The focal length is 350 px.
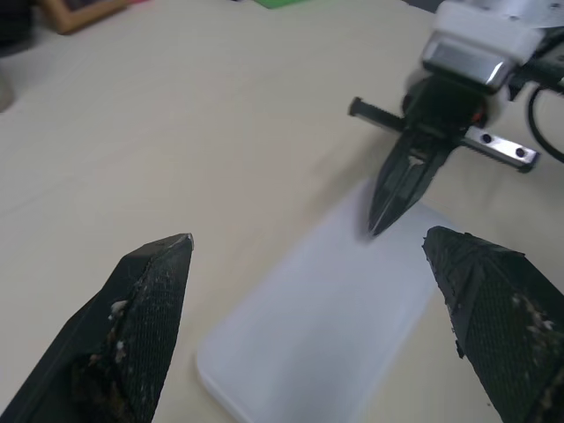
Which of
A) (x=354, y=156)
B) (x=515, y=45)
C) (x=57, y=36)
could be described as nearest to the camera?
(x=515, y=45)

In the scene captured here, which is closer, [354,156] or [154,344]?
[154,344]

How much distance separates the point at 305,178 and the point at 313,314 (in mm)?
132

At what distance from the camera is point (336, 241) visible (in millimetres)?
281

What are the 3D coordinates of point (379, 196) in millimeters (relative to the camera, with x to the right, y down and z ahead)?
(73, -10, 263)

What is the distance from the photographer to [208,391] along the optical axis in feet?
0.682

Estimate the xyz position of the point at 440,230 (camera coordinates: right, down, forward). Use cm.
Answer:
(4.4, 0.5, 9.8)

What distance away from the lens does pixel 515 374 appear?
0.211 feet

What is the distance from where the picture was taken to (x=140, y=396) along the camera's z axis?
6.5 cm

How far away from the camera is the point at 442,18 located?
17.7 centimetres

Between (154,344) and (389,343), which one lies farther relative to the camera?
(389,343)

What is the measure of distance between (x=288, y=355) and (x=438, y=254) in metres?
0.159

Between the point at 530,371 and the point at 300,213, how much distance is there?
0.786 ft

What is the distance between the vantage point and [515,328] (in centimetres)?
6.5

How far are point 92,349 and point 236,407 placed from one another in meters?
0.175

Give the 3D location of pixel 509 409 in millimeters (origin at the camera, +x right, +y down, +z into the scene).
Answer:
(43, 38, 66)

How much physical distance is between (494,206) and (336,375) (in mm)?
225

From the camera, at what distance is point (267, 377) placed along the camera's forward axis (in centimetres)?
21.5

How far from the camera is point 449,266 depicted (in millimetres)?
88

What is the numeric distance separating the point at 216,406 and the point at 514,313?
0.614 feet

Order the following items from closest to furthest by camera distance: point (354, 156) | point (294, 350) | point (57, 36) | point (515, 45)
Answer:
1. point (515, 45)
2. point (294, 350)
3. point (354, 156)
4. point (57, 36)

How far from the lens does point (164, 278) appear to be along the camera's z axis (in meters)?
0.078
